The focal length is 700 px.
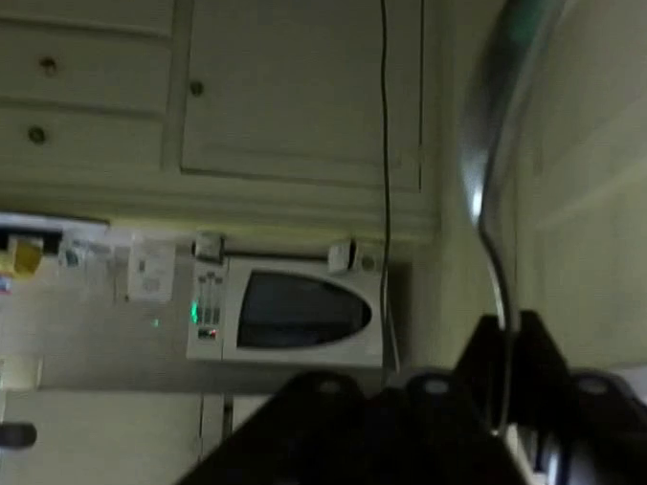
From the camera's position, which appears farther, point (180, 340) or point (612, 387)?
point (180, 340)

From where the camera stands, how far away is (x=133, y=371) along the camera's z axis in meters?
1.699

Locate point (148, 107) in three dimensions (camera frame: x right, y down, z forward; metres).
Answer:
(-0.352, -0.273, 1.474)

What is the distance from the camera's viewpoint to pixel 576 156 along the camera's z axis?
1.126 metres

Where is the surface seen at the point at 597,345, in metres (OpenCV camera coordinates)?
(0.404, 0.152, 1.002)

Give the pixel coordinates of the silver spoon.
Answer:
(507, 124)

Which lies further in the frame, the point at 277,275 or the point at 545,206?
the point at 277,275

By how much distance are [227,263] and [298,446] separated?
154.4cm

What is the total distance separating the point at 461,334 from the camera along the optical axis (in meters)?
1.306

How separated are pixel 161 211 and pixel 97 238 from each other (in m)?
0.255

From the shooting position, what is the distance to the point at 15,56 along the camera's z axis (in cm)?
147.3

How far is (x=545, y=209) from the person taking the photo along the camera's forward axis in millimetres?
1230

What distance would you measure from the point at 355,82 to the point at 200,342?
0.674 meters

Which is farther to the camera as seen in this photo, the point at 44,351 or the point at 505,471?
the point at 44,351

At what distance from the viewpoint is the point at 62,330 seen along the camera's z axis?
1.744 metres

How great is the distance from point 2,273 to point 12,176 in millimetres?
293

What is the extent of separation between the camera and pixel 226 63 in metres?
1.501

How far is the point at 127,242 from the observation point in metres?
1.626
